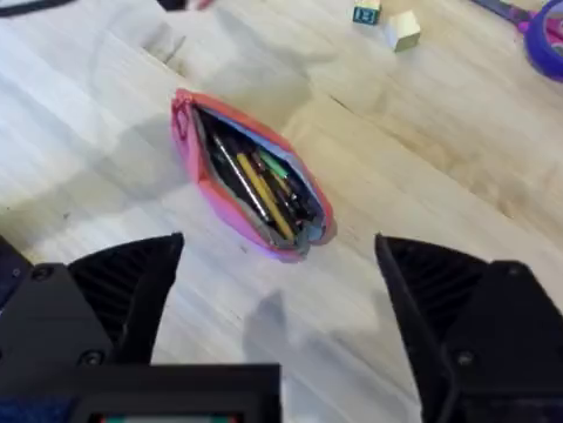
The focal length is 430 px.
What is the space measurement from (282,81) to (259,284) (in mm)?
249

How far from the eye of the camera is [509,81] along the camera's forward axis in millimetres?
514

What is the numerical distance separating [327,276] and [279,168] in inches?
5.19

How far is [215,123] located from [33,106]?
26.6 cm

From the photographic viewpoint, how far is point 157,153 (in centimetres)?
52.0

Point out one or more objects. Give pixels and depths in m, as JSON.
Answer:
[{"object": "open bag", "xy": [246, 178], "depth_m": 0.460}]

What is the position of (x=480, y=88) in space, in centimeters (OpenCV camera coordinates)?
(23.7, -14.7, 51.4)

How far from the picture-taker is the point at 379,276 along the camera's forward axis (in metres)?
0.478

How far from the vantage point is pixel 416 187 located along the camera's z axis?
1.626ft

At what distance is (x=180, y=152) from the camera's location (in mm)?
495

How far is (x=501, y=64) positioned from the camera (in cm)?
51.9

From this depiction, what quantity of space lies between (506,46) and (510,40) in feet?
0.034

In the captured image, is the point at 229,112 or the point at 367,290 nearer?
the point at 229,112

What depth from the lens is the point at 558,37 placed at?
20.12 inches

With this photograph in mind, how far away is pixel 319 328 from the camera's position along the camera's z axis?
0.470 metres

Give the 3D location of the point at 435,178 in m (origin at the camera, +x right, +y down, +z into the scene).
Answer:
(0.177, -0.039, 0.497)

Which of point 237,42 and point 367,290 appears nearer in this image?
point 367,290

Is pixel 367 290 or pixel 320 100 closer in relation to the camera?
pixel 367 290
